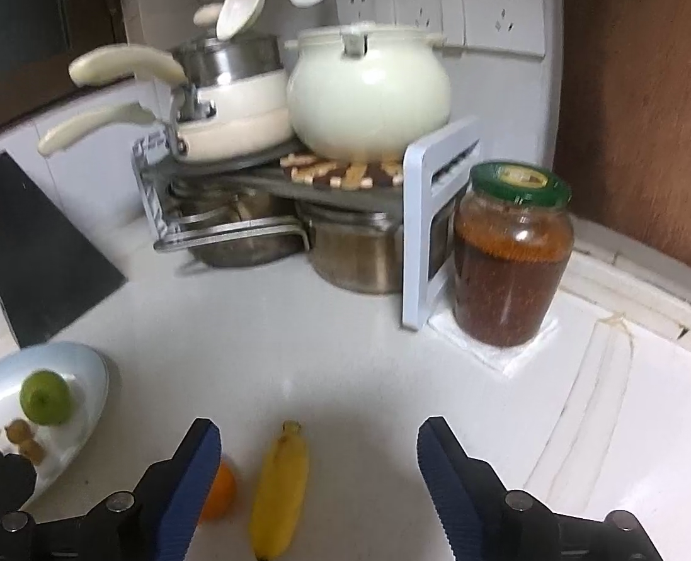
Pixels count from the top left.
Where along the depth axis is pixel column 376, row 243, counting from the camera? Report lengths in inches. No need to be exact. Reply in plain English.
Along the camera's viewing axis, pixel column 376, row 243 is 14 in out.

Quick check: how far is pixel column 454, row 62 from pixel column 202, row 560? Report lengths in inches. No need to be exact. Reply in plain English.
Pixel column 454, row 62 and pixel column 202, row 560 sit about 19 in from each other.

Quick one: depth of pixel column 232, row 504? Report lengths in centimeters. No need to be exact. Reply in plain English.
The depth of pixel column 232, row 504 is 22 cm.

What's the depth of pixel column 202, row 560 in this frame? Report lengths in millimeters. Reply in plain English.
In camera coordinates, pixel column 202, row 560 has a depth of 181 mm.

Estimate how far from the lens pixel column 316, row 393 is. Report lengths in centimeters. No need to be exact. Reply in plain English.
Pixel column 316, row 393 lies at roughly 30 cm from the camera.

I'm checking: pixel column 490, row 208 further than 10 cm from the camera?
yes

